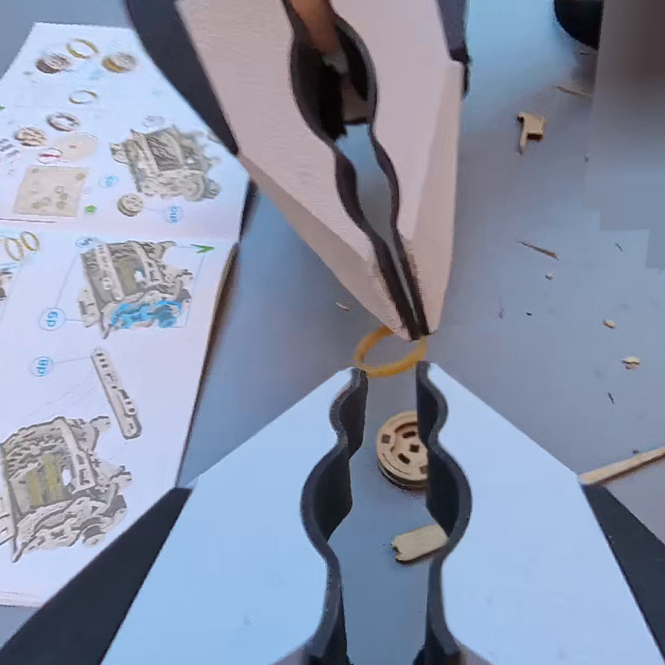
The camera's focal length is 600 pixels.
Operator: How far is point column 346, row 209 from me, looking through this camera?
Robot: 6.2 in
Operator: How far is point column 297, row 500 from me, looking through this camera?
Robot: 3.6 in
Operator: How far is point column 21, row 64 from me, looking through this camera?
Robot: 14.1 in
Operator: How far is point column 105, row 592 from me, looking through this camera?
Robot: 3.0 in
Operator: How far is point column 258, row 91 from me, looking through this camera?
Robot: 6.5 in
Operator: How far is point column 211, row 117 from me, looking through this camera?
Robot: 6.6 in
